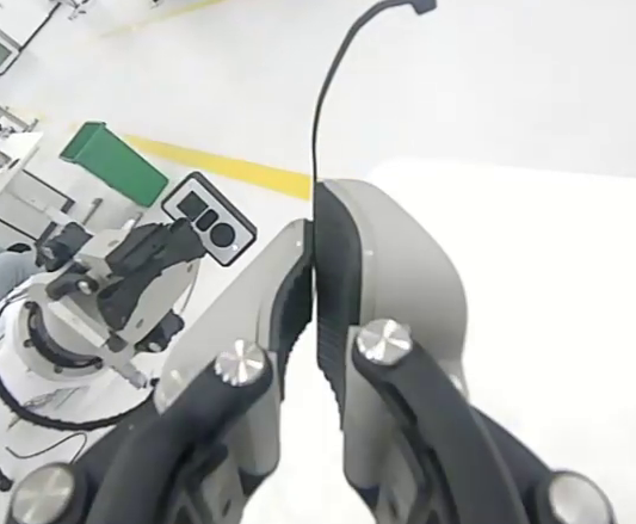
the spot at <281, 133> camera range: 7 feet
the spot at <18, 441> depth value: 8 feet
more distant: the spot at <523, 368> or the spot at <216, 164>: The spot at <216, 164>
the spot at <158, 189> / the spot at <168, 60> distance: 6 feet
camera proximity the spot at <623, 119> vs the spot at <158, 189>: The spot at <623, 119>
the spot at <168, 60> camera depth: 13 feet
